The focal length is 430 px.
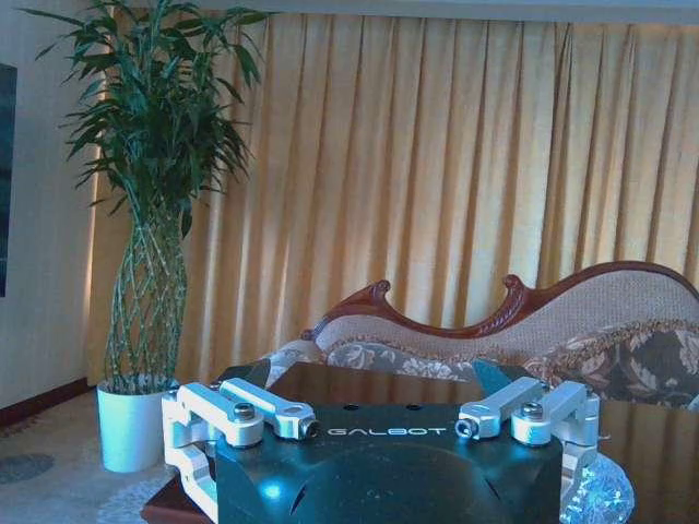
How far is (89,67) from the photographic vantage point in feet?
6.335

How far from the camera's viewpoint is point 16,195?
2.091 metres

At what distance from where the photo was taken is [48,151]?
2250 mm

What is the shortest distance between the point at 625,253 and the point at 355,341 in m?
1.648

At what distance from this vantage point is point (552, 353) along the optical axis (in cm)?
163.4

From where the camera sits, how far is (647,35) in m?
2.310

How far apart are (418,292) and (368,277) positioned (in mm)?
294

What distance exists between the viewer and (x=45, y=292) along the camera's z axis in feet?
7.554

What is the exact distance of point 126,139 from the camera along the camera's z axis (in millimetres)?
1719

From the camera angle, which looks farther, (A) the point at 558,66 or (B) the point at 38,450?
(A) the point at 558,66

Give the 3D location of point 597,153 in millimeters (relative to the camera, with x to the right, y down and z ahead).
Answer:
(1353, -626, 2346)

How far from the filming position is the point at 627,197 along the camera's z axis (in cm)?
233.6

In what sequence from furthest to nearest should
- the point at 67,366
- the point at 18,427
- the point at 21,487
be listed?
1. the point at 67,366
2. the point at 18,427
3. the point at 21,487

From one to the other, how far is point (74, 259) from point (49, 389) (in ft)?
2.430

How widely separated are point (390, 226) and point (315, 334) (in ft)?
2.758

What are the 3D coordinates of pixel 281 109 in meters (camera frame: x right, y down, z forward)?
(-0.408, -0.919, 2.501)

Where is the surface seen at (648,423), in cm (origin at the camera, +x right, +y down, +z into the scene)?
(42.1, 22.1, 60.5)

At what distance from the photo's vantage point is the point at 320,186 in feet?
8.162

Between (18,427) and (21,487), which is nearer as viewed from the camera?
(21,487)

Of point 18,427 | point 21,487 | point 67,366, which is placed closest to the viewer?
point 21,487

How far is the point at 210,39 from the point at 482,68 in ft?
4.711

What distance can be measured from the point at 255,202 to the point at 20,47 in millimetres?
1309

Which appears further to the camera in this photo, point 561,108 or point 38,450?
point 561,108
